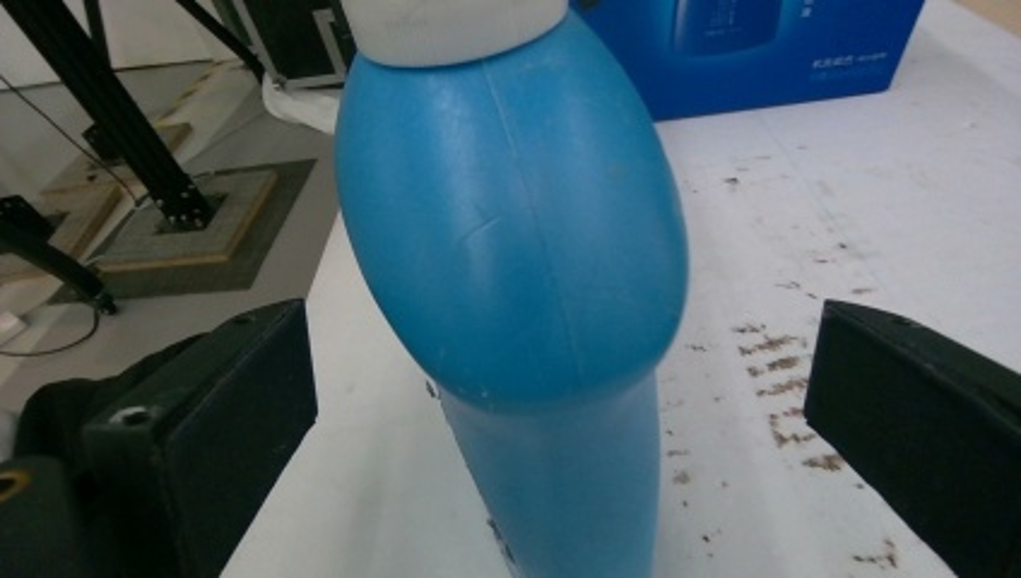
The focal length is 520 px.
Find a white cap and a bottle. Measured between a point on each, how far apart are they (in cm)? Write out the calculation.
White cap: pixel (412, 32), depth: about 6.6 cm
Bottle: pixel (509, 191), depth: about 6.7 cm
Difference across the image: about 2.3 cm
Depth difference = 6.7 - 6.6 = 0.1 cm
Distance = sqrt(difference across the image^2 + depth difference^2) = sqrt(2.3^2 + 0.1^2) = 2.3 cm
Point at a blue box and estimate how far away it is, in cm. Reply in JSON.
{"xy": [713, 54], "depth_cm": 33.9}
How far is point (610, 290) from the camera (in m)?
0.069
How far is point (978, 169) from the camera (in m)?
0.291
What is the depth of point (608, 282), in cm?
6.9
